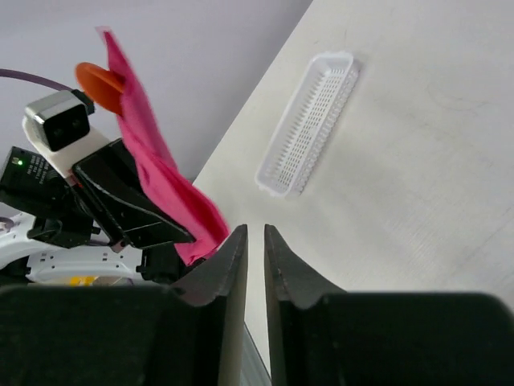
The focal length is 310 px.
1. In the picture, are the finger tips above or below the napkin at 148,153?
below
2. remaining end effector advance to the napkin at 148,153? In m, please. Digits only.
0.085
